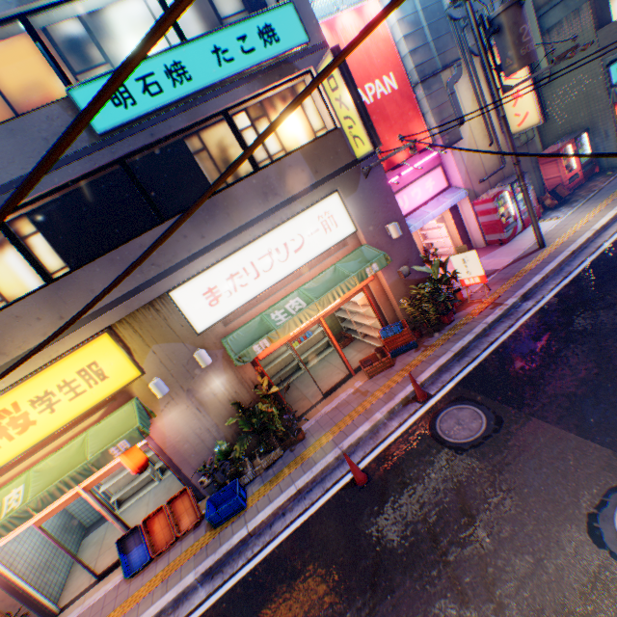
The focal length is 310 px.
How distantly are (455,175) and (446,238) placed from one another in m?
2.75

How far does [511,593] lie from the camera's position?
4.18 m

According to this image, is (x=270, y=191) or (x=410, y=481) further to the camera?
(x=270, y=191)

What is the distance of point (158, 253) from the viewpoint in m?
7.40

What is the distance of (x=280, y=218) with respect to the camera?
836 centimetres

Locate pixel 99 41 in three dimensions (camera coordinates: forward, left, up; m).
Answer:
(7.05, 4.77, 6.09)

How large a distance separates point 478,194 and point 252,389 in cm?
1218

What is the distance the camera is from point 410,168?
12352 mm

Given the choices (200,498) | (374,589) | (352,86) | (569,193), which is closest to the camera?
(374,589)

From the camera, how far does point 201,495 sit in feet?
28.6

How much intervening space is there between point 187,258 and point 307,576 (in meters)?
7.14

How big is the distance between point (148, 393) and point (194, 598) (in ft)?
14.7

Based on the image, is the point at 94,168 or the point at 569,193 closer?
the point at 94,168

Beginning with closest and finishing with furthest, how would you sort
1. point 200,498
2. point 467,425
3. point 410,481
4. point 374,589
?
point 374,589
point 410,481
point 467,425
point 200,498

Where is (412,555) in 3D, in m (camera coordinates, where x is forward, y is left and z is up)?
(5.15, -1.73, -4.13)

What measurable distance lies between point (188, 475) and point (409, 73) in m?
15.0

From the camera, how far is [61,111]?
646 centimetres

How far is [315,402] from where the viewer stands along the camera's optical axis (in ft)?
32.8

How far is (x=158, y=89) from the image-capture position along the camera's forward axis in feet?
22.9

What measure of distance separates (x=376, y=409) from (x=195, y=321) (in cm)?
532

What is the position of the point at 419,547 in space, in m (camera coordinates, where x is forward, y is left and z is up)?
(5.20, -1.88, -4.02)

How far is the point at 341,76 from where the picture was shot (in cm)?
768

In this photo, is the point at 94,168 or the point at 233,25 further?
the point at 233,25
